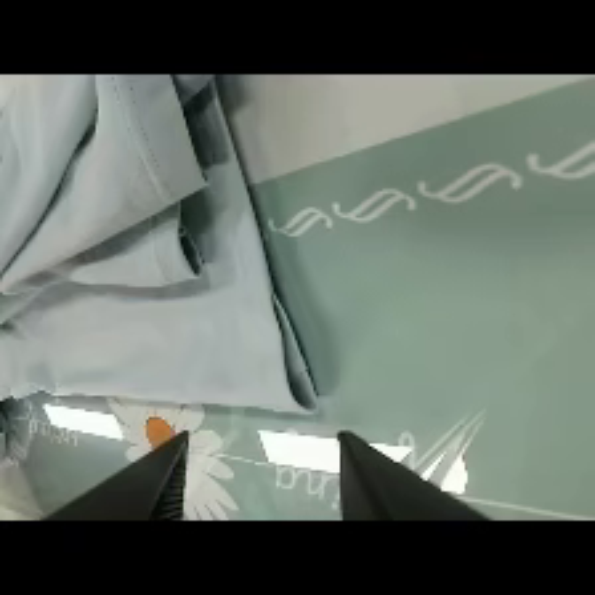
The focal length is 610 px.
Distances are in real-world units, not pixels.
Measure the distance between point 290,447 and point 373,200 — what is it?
0.141 m

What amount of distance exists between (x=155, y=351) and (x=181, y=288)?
57 mm

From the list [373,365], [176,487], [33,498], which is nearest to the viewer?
[176,487]

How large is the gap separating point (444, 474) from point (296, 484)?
9.3 centimetres

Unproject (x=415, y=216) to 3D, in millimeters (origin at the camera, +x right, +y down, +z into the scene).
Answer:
(53, -39, 207)

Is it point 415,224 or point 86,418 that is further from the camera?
point 86,418

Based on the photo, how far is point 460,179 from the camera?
19.1 cm

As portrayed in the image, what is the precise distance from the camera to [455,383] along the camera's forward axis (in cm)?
22.3

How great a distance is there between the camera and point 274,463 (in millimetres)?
321

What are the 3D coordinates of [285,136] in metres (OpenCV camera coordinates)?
(0.010, -0.073, 0.231)

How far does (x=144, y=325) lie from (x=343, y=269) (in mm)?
152

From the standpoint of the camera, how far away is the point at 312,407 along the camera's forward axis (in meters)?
0.281

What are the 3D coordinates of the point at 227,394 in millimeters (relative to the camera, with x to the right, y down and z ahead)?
(-16, 34, 321)

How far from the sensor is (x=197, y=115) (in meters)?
0.253

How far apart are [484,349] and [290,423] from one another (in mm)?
115

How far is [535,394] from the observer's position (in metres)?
0.204

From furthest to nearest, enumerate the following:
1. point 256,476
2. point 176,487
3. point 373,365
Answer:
point 256,476 → point 373,365 → point 176,487

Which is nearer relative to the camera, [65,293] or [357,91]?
[357,91]

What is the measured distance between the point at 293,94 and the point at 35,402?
0.388 meters

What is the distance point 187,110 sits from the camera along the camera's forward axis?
256 mm

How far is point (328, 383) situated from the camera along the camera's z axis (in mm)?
269

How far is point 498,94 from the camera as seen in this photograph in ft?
0.571

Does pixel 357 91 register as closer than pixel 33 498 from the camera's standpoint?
Yes
